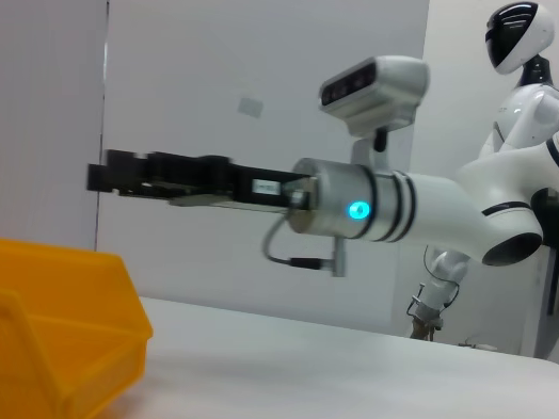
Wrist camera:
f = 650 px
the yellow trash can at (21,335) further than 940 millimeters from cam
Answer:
No.
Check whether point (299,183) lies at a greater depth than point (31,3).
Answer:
No.
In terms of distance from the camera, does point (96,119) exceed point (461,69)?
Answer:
No.
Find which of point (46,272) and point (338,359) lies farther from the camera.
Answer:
Point (338,359).
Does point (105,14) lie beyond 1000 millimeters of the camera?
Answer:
No.
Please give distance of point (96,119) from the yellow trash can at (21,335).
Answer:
480 millimeters.
